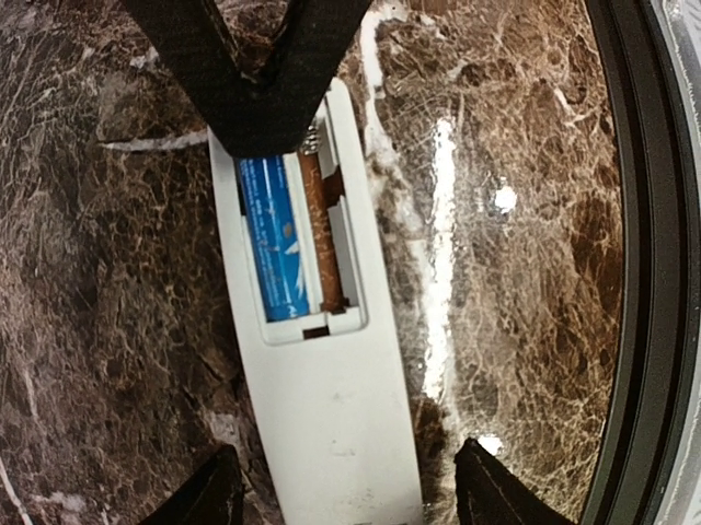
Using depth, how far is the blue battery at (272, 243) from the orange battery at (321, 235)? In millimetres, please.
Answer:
roughly 12 millimetres
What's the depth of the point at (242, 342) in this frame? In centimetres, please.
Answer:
roughly 8.0 centimetres
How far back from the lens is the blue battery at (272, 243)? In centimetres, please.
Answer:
roughly 8.1 centimetres
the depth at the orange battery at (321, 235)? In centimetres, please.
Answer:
roughly 8.7 centimetres
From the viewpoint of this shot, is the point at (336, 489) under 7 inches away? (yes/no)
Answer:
yes
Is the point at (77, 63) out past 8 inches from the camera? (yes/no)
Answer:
no
